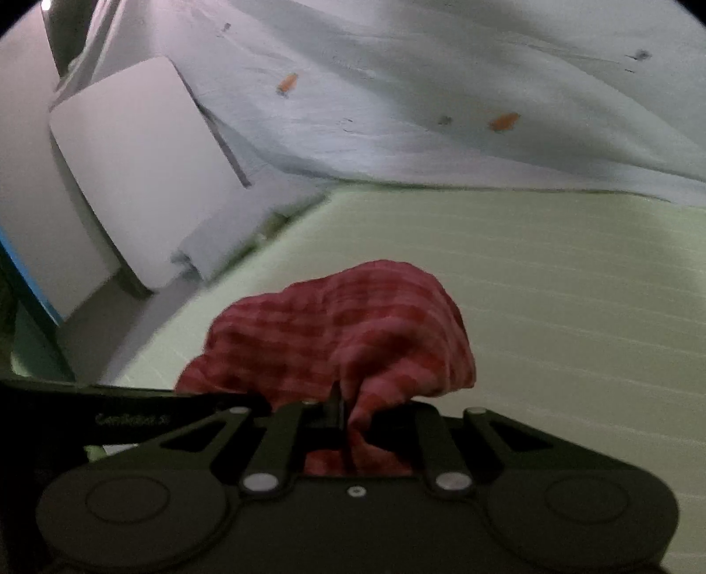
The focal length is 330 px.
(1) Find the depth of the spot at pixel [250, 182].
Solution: Somewhere near 834 mm.
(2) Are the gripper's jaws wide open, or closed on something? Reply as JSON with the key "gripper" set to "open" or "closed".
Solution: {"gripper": "closed"}
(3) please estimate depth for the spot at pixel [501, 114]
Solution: Looks like 436 mm.
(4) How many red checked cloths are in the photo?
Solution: Just one
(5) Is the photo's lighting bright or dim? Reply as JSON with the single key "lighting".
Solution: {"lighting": "dim"}
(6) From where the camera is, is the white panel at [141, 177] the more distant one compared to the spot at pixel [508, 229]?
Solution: Yes
